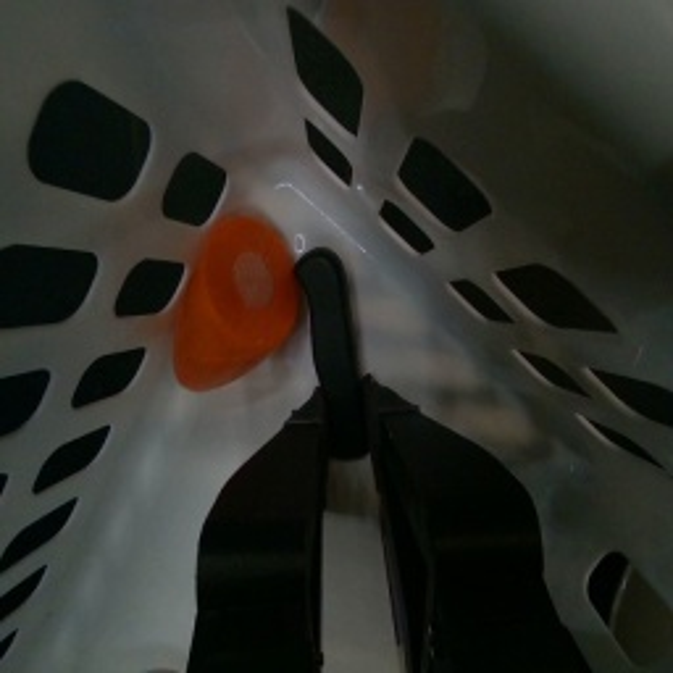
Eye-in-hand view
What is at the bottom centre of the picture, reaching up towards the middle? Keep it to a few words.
black gripper jaws

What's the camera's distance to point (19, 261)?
8.2 centimetres

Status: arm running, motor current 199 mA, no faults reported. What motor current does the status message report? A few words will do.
199 mA

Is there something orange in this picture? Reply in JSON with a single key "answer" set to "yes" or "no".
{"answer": "yes"}

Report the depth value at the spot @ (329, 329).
13.4 centimetres

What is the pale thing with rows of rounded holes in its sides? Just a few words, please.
a white plastic basket

